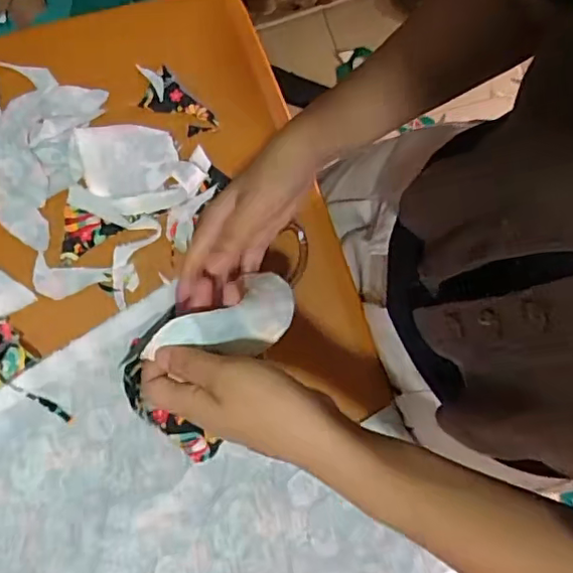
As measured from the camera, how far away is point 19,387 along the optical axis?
0.520m

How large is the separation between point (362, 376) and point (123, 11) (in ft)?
1.420

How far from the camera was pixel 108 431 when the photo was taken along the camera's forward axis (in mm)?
528

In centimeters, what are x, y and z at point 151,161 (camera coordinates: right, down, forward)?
(-12.9, -11.9, 53.6)

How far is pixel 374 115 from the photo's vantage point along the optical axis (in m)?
0.414

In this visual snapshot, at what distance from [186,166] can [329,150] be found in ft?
0.597

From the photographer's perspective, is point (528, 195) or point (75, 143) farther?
point (75, 143)

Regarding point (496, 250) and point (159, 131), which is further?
point (159, 131)

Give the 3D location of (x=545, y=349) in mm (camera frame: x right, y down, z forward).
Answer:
(108, 25, 267)

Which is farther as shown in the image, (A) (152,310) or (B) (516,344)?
(A) (152,310)

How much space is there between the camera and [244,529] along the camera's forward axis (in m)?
0.526

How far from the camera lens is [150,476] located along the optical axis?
0.524 m

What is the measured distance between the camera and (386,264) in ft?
1.565

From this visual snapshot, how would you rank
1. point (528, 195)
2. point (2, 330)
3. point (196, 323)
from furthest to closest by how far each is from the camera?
point (2, 330) > point (196, 323) > point (528, 195)

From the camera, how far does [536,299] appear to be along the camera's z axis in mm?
265

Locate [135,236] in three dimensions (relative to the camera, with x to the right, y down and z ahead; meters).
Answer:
(-0.144, -0.048, 0.542)

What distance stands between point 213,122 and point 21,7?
1.047ft

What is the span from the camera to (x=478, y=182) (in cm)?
32.1

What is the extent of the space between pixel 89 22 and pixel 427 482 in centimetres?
52.1

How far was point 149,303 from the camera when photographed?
541 millimetres

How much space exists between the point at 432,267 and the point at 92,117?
1.202ft

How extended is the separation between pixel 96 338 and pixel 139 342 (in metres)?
0.040

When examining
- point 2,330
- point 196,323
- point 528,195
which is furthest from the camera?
point 2,330
